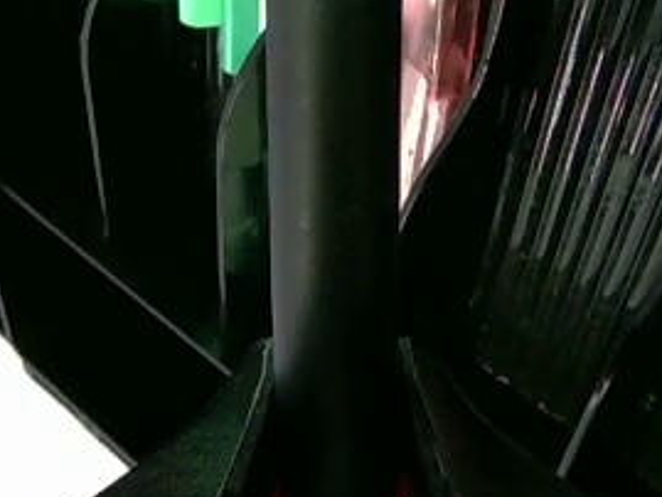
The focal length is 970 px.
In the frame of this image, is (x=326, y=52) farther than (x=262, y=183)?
No

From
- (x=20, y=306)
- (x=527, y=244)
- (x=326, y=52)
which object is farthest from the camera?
(x=20, y=306)

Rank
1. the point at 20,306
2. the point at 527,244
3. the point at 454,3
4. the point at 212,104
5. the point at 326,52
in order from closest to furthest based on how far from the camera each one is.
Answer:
the point at 326,52
the point at 454,3
the point at 527,244
the point at 212,104
the point at 20,306

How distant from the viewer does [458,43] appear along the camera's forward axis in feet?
0.54

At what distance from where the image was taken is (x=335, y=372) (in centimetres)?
11.3

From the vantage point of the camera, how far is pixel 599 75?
0.519 feet

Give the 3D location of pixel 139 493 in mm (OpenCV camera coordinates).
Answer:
(-18, 23, 92)

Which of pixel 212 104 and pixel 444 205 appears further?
pixel 212 104

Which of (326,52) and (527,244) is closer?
(326,52)

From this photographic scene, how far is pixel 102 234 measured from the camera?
0.798 feet

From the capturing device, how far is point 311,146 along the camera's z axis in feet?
0.32

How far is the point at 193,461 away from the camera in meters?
0.10

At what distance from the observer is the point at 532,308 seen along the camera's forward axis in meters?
0.20

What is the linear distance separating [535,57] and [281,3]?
8.5 cm

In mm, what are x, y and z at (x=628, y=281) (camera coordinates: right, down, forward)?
(55, 6, 177)

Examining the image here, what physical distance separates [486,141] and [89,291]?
17.2 centimetres

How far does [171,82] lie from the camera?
23.4cm

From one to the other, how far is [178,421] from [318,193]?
8.03 inches

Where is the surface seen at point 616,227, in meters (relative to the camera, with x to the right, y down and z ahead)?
(0.051, -0.004, 0.173)

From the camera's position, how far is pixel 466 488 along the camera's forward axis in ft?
0.30

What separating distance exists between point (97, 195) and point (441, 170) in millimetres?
107
